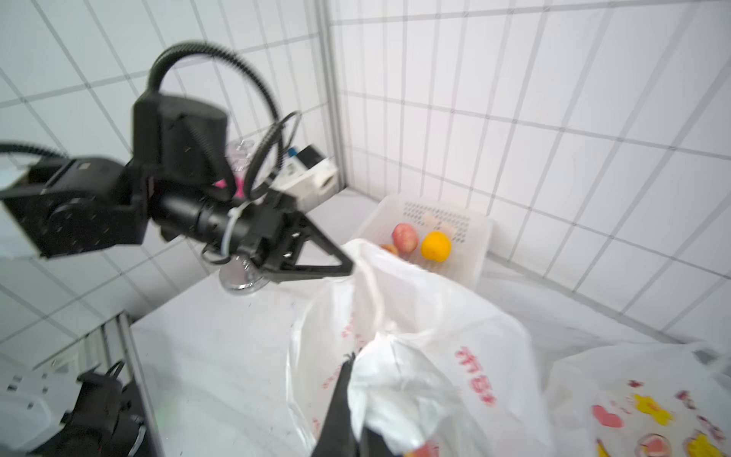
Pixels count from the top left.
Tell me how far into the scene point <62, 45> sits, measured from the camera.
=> 41.3 centimetres
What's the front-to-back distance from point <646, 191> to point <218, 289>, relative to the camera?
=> 22.8 centimetres
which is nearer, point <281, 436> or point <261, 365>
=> point <281, 436>
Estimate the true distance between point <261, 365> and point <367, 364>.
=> 49.2 centimetres
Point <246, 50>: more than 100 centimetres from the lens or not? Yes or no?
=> no
